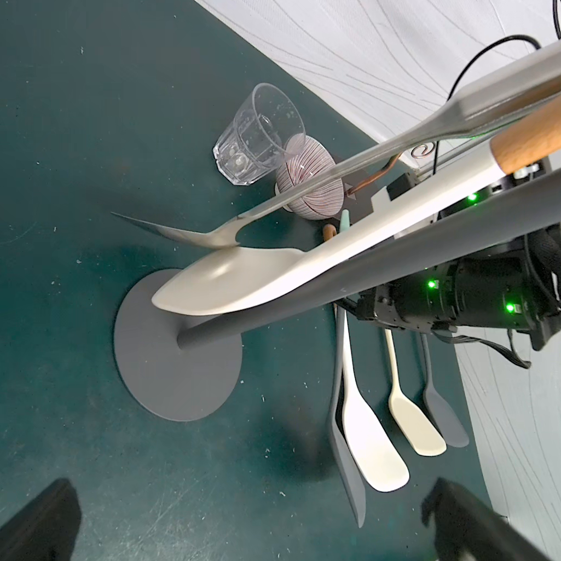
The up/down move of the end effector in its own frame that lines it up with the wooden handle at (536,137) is 7.5 centimeters up.
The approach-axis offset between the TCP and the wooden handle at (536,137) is 7.8 centimeters.
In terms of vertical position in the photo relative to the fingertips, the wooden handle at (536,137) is further up.
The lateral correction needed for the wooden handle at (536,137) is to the right.
